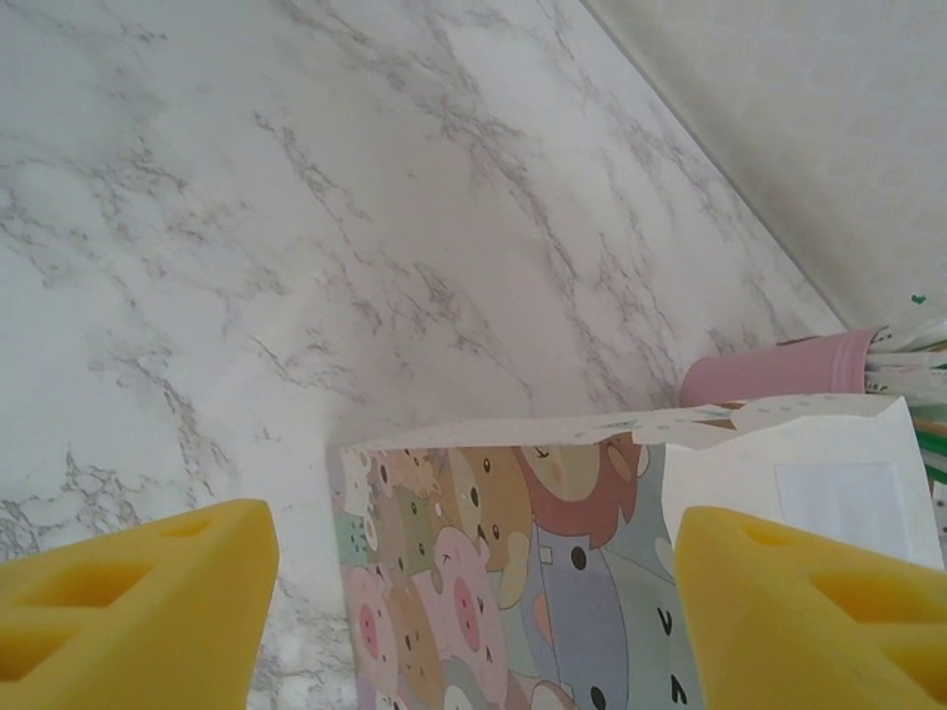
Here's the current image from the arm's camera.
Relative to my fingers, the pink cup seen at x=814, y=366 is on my right.
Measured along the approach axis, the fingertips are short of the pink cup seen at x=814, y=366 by 30.2 cm.
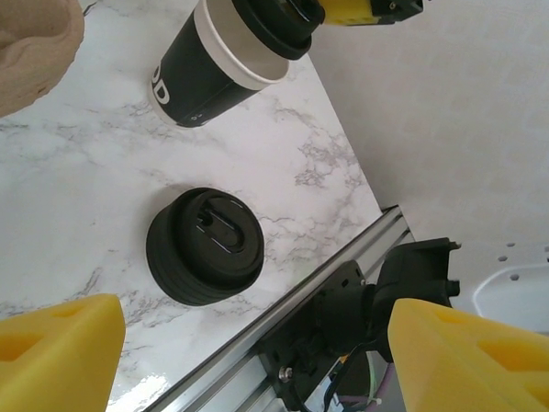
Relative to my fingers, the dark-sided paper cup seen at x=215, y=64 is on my left.
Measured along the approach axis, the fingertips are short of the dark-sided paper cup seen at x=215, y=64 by 20.5 cm.
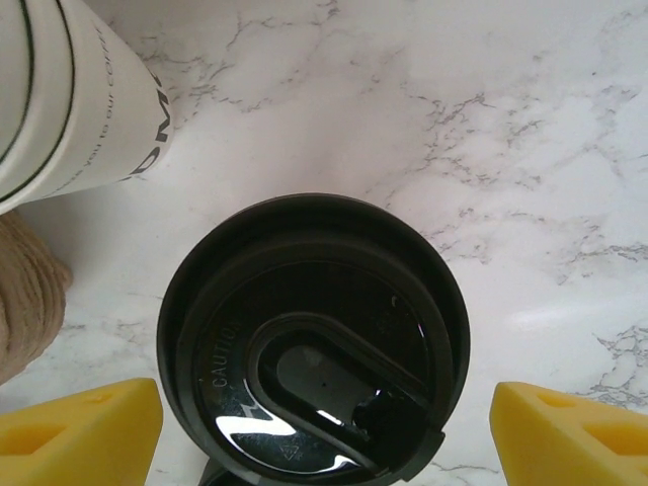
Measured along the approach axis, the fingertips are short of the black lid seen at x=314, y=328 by 1.1 cm.
